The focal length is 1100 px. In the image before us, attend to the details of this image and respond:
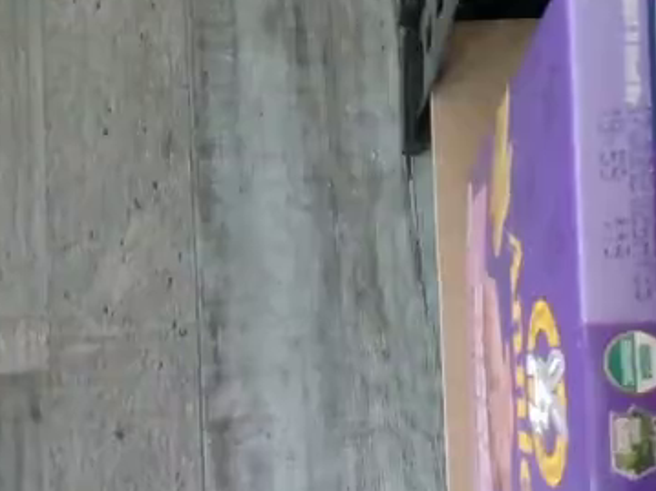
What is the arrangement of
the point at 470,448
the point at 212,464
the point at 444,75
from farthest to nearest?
the point at 212,464 > the point at 444,75 > the point at 470,448

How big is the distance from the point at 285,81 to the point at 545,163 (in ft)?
0.886

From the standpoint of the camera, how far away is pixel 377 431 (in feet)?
1.429

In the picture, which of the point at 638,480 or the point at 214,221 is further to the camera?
the point at 214,221

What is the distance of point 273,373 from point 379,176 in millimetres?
90

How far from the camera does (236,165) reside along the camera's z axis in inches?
17.68

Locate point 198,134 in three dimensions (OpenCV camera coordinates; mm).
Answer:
(-52, -45, 450)

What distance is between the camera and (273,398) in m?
0.437

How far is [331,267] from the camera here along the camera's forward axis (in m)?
0.444

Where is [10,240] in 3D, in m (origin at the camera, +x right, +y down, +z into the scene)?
(-0.122, -0.002, 0.444)

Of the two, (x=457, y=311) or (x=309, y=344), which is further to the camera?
(x=309, y=344)

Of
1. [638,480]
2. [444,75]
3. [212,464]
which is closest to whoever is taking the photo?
[638,480]

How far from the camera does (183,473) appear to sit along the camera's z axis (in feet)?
1.418

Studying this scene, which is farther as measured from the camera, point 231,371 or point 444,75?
point 231,371

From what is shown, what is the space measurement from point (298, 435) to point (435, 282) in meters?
0.082

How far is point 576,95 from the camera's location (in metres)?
0.174

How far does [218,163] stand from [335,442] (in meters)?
0.121

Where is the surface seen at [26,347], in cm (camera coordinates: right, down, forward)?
(-11.5, 4.0, 43.8)

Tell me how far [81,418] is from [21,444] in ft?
0.078

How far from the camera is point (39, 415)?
1.426 feet

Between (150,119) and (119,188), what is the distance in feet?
0.100

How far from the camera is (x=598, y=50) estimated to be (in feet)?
0.571

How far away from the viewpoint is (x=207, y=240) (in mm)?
445
